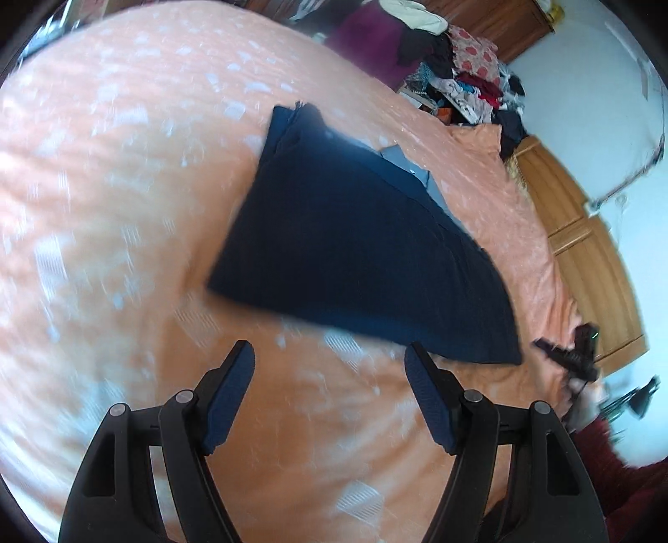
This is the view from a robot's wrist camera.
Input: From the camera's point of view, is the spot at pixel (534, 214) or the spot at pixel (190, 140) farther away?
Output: spot at pixel (534, 214)
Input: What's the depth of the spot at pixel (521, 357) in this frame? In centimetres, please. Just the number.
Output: 42.2
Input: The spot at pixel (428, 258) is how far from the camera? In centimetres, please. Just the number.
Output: 30.9
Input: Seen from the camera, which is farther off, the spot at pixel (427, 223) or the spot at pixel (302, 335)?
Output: spot at pixel (427, 223)
